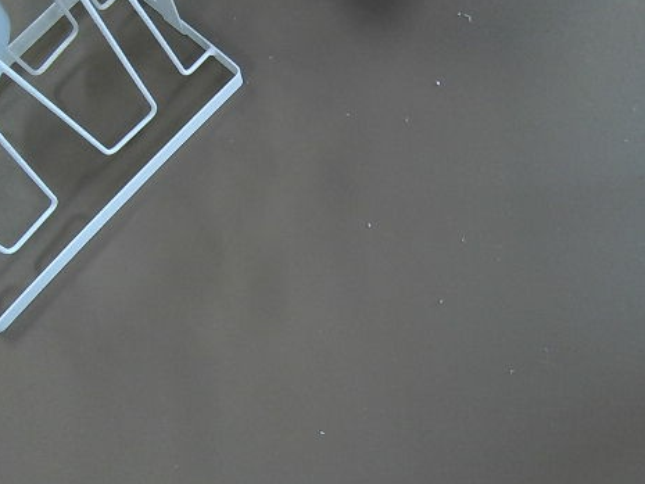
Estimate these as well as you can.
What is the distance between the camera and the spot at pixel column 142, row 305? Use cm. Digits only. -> 40.2
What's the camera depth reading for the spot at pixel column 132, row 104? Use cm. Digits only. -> 43.3
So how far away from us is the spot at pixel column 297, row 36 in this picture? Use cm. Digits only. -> 44.8
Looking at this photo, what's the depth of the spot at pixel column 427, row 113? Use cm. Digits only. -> 43.5
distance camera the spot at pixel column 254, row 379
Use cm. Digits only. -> 39.2
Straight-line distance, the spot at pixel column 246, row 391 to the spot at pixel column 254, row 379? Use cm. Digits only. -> 0.9
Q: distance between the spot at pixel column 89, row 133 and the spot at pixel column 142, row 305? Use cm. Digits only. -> 11.0
